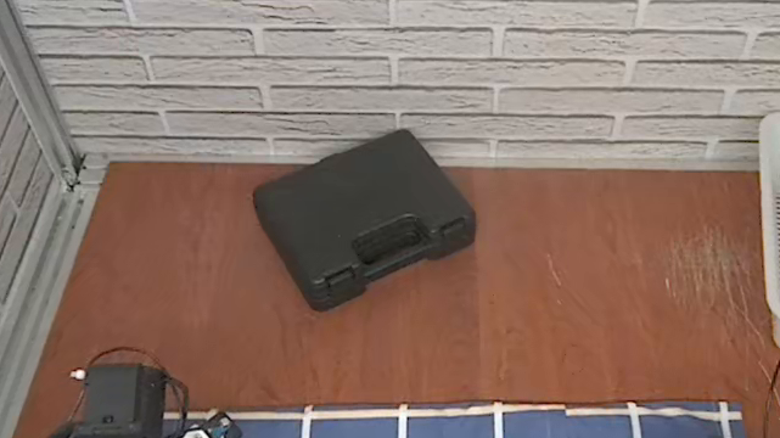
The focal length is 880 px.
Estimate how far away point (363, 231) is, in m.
1.08
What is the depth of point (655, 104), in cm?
119.6
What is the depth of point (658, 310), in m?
1.08
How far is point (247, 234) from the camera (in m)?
1.14
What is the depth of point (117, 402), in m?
0.68
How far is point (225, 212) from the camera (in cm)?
117.4
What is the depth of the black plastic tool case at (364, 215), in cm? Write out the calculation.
Edges: (277, 254), (451, 176)
Physical size: about 24.8 cm
Apparent size = sqrt((451 - 277)^2 + (254 - 176)^2) = 191 px
Distance from the camera = focal length * physical size / apparent size = 880 * 24.8 / 191 = 114.3 cm
